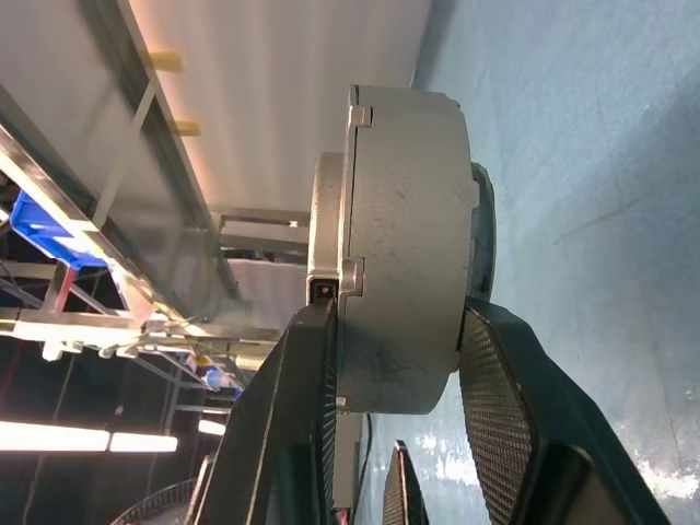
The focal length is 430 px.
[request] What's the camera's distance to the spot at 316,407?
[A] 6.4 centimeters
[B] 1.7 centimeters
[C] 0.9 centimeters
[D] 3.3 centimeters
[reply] A
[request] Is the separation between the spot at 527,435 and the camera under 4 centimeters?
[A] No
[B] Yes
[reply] A
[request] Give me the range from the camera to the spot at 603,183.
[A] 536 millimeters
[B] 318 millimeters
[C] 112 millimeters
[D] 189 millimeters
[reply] D
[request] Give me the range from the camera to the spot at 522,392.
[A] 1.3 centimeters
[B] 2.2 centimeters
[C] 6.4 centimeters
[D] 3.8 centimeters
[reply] C
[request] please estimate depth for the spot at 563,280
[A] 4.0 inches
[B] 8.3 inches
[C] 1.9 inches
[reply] B
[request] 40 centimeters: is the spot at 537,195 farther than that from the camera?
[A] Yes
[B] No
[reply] B
